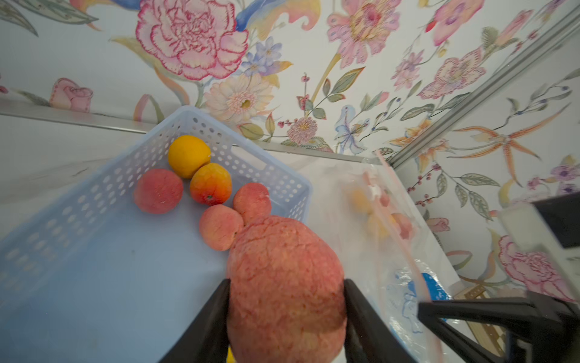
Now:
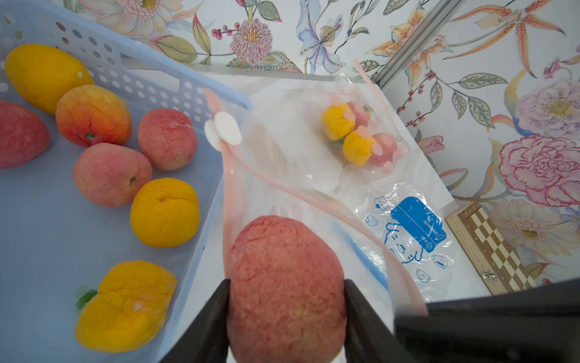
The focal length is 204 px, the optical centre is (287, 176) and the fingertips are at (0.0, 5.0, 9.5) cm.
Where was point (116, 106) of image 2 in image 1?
[228, 180]
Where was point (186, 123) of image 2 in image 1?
[267, 194]
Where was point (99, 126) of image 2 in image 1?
[219, 192]
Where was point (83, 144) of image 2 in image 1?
[203, 202]
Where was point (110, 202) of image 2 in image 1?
[221, 247]
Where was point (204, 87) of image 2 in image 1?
[282, 171]
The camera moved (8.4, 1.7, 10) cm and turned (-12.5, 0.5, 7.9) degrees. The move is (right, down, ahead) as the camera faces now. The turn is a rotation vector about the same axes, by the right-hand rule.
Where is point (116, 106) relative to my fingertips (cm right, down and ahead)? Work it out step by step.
Match in image 1: (228, 180)
Lens distortion: small
Corrected for the turn = (228, 180) rotated by (12.5, -0.5, -7.9) degrees = (223, 144)
Disparity in x = 223 - 116 = 107 px
Pixels from centre = 223 - 287 = -64 px
Depth = (focal length × move right - pixels from centre × move ahead) / disparity = (204 × 8.4 - (-64) × 10) / 107 = (1713.6 - (-640)) / 107 = 2353.6 / 107 = 22.0 cm
Right of the camera ≈ -18.5 cm
Down from the camera ≈ -7.1 cm
From the fingertips = (right, down, depth) - fingertips = (-18.5, -7.1, 22.0) - (0.0, 5.0, 9.5) = (-18.5, -12.1, 12.5) cm
If I closed now, would that point be between the fingertips? no
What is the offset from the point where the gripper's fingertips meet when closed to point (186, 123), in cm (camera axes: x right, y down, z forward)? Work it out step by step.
Match in image 1: (267, 194)
Lens distortion: small
Corrected for the turn = (267, 194) rotated by (12.5, -0.5, -7.9) degrees = (265, 152)
Disparity in x = 265 - 186 = 79 px
Pixels from centre = 265 - 287 = -22 px
Depth = (focal length × move right - pixels from centre × move ahead) / disparity = (204 × 8.4 - (-22) × 10) / 79 = (1713.6 - (-220)) / 79 = 1933.6 / 79 = 24.5 cm
Right of the camera ≈ -12.1 cm
Down from the camera ≈ -6.0 cm
From the fingertips = (right, down, depth) - fingertips = (-12.1, -6.0, 24.5) - (0.0, 5.0, 9.5) = (-12.1, -11.0, 15.0) cm
If I closed now, would that point be between the fingertips? no
